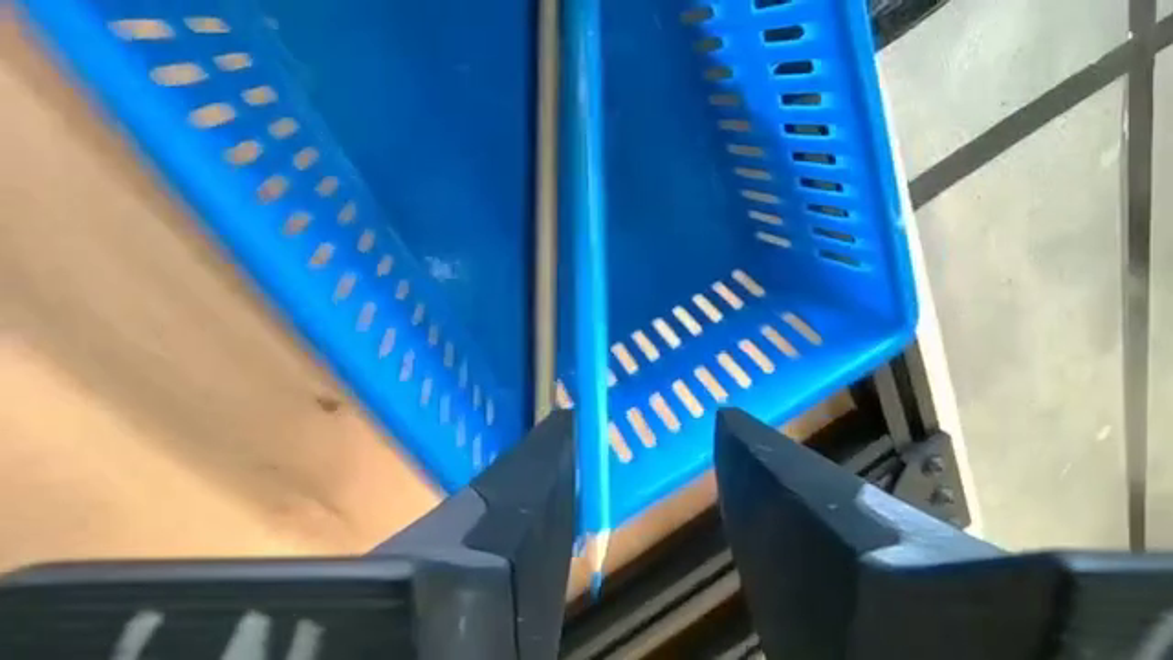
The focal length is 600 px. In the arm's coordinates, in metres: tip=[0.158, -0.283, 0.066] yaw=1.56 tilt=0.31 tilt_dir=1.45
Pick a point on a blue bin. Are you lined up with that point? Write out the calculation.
Blue bin: at (459, 239)
Spot straight below the gripper: (564, 312)
Gap right in the picture ≈ -0.026 m
Gap up in the picture ≈ 0.022 m
Picture right, in the arm's axes = (cos(yaw), sin(yaw)) = (cos(1.56), sin(1.56)) = (0.011, 1.000)
Picture up, in the arm's axes = (-sin(yaw), cos(yaw)) = (-1.000, 0.011)
Move = gap right * picture right + gap up * picture up = -0.026 * (0.011, 1.000) + 0.022 * (-1.000, 0.011) = (-0.022, -0.026) m
Target = tip + move = (0.158, -0.283) + (-0.022, -0.026) = (0.136, -0.309) m
Distance to move = sqrt((-0.022)^2 + (-0.026)^2) = 0.034 m
Lined up (within 0.02 m)? 0.034 >= 0.02, so no
